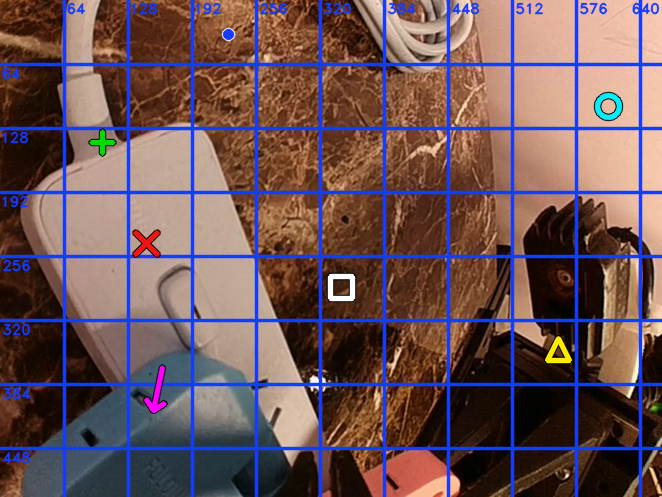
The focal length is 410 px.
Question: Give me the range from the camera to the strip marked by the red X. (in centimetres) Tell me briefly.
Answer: Depth: 7.6 centimeters.

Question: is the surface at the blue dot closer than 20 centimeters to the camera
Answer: Yes

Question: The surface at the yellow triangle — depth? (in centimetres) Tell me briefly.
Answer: 16.6 centimeters from the camera.

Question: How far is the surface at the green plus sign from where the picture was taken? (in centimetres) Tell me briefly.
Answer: Roughly 7.4 centimeters.

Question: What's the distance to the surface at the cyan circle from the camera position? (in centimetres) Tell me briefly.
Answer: Somewhere near 36.1 centimeters.

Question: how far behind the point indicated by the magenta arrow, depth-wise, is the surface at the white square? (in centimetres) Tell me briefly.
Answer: The gap is 12.6 centimeters.

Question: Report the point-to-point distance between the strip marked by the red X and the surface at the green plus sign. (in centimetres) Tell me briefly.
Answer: I get 2.4 centimeters.

